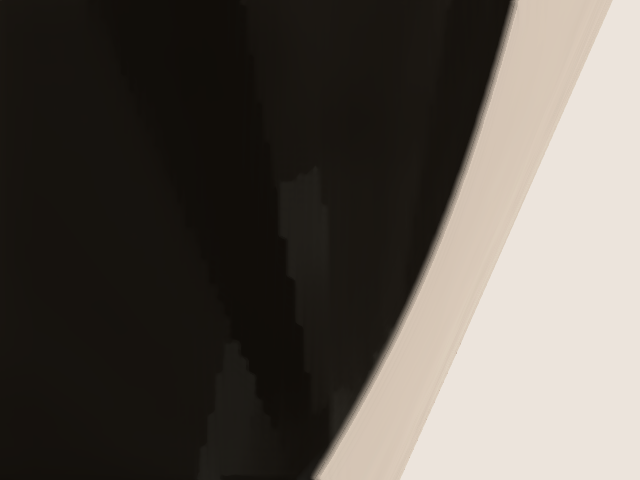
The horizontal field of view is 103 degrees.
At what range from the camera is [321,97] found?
16.7 cm

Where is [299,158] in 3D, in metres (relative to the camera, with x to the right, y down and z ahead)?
(-0.014, -0.054, 0.171)

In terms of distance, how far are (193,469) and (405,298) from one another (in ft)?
1.483

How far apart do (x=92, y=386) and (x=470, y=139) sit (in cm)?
62.3

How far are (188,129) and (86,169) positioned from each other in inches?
1.61

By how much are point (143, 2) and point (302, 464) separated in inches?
20.88

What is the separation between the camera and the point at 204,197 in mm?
129

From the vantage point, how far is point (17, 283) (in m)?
0.089

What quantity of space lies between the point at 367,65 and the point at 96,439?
282 mm

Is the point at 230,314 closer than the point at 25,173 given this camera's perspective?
No

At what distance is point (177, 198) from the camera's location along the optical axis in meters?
0.120

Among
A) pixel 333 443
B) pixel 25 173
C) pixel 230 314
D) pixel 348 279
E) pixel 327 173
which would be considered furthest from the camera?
pixel 333 443

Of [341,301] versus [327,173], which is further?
[341,301]

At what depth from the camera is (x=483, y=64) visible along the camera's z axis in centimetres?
40.7

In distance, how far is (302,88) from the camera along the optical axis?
153mm

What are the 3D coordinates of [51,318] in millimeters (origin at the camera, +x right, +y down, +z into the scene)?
(-104, 30, 99)

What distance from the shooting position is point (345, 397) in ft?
1.487

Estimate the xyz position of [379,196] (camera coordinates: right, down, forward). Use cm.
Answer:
(6.6, -4.8, 28.2)

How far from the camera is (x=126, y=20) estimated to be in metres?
0.087

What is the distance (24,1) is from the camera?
0.071 metres

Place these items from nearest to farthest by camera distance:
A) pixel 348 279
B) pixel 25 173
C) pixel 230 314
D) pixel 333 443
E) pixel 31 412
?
pixel 25 173 < pixel 31 412 < pixel 230 314 < pixel 348 279 < pixel 333 443

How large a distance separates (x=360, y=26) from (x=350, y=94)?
4.0cm

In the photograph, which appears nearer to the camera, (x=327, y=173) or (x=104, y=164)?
(x=104, y=164)
